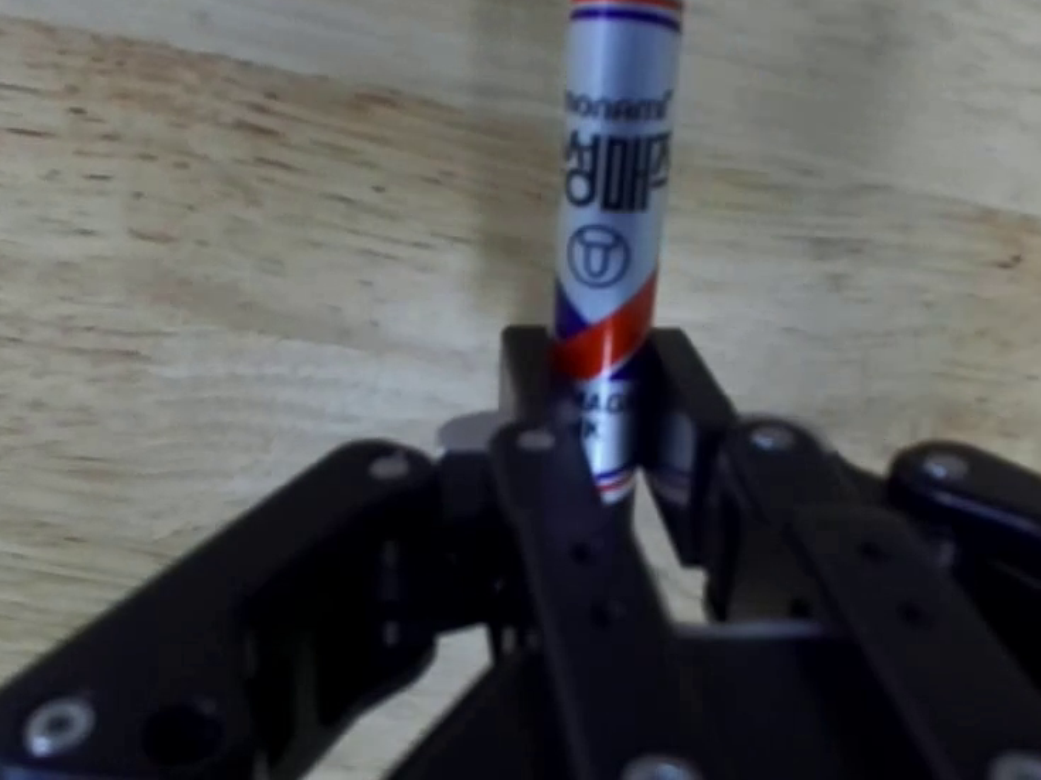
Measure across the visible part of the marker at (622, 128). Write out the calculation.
Real size ~ 1.5 cm
Endpoints: (567, 125), (670, 132)
Size in pixels = sqrt((670 - 567)**2 + (132 - 125)**2) = 103 px
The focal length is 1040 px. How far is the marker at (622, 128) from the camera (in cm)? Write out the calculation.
Depth = focal length * real size / size in pixels = 1040 * 1.5 / 103 = 15.1 cm
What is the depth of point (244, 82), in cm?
18.6
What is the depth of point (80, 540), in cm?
21.8
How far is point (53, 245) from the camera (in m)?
0.197
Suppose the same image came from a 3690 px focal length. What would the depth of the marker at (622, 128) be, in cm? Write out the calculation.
Depth = focal length * real size / size in pixels = 3690 * 1.5 / 103 = 53.7 cm
